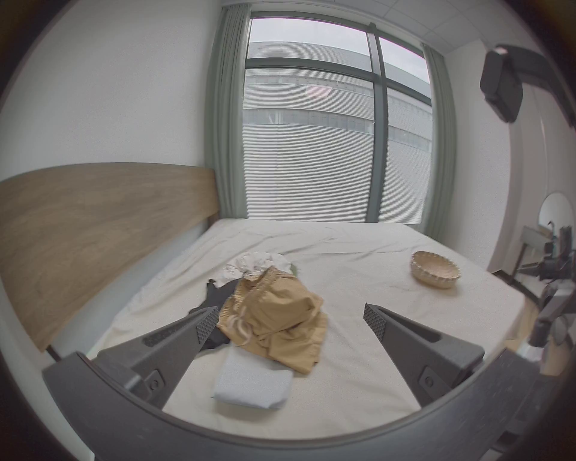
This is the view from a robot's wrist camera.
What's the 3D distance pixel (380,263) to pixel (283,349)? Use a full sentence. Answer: Going straight from pixel (380,263) to pixel (283,349) covers 26.5 inches.
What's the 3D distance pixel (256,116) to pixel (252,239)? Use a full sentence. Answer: Going straight from pixel (256,116) to pixel (252,239) covers 46.6 inches.
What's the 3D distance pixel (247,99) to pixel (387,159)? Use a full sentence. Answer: Going straight from pixel (247,99) to pixel (387,159) covers 59.7 inches.
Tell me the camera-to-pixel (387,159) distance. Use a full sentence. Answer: The range from the camera to pixel (387,159) is 53.0 inches.
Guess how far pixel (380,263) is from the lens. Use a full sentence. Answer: In this image, the depth of pixel (380,263) is roughly 29.0 inches.
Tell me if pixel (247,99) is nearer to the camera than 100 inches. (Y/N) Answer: Y
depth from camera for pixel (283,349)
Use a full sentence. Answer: The distance between the lens and pixel (283,349) is 11.8 inches.
